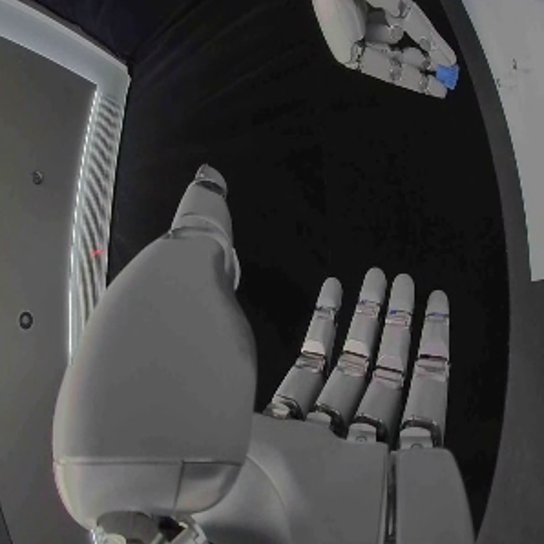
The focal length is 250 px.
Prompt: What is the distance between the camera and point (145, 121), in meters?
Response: 1.202 m.

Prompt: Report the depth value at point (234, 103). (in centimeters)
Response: 85.9 cm.

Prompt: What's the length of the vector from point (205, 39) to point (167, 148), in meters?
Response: 0.503 m.

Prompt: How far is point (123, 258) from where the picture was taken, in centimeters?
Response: 116.2 cm.

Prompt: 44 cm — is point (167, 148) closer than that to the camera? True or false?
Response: False.

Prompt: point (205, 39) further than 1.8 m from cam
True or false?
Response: False.

